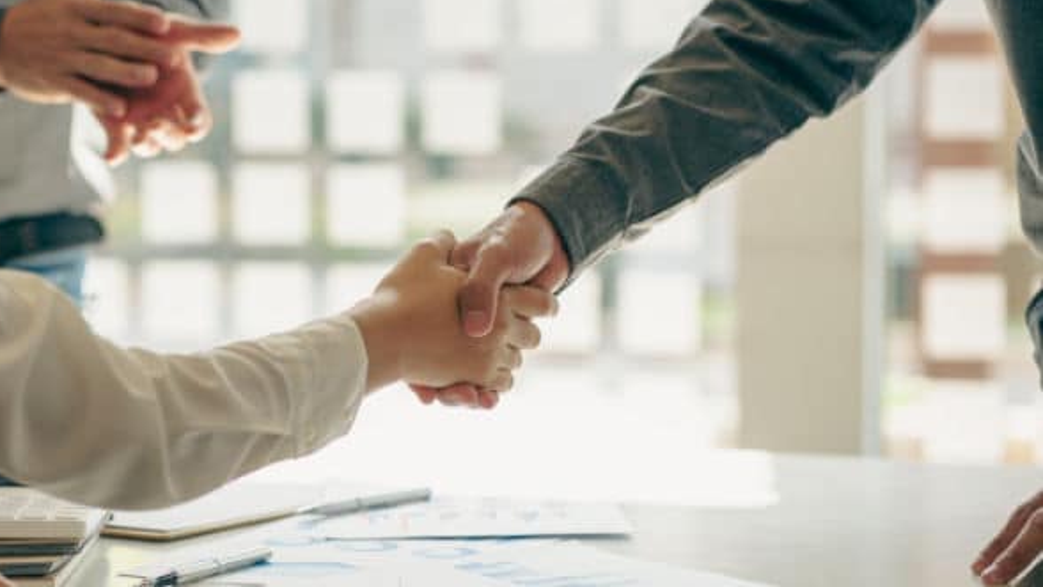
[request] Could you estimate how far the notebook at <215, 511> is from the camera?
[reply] About 2.04m.
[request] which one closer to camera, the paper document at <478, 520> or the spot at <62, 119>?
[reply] The paper document at <478, 520>.
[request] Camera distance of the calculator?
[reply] About 1.88m.
